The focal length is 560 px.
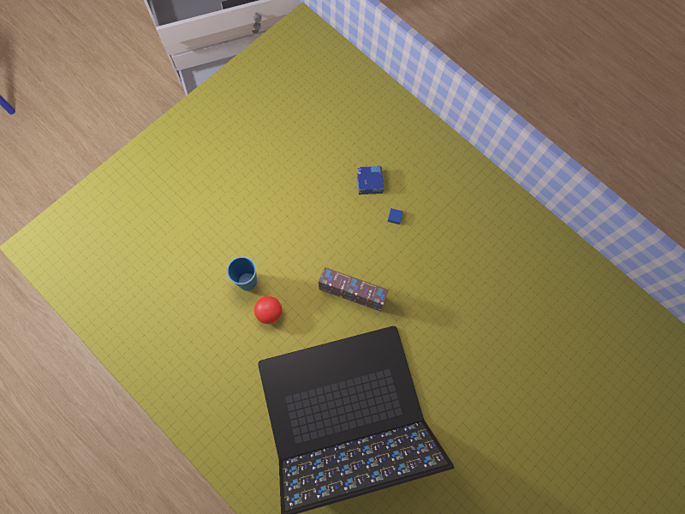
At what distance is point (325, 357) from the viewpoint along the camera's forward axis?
4.561 feet

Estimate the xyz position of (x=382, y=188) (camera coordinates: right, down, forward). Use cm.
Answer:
(10.6, -18.4, 150.3)

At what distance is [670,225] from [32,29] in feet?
9.040

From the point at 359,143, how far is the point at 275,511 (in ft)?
3.162

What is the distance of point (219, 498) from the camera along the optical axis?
1896mm

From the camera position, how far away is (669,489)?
52.47 inches

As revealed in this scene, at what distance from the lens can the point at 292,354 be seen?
4.562 feet

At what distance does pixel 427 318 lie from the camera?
1.437 meters

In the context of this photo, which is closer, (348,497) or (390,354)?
(348,497)

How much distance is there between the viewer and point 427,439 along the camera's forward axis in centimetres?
126.0

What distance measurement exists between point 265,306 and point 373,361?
299 mm

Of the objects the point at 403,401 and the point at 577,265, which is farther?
the point at 577,265

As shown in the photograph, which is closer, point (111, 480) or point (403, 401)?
point (403, 401)

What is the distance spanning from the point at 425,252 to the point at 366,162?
30.1cm

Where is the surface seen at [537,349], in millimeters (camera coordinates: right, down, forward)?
(491, 234, 1420)

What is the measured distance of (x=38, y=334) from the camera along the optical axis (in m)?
2.038

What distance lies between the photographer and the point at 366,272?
1468 mm
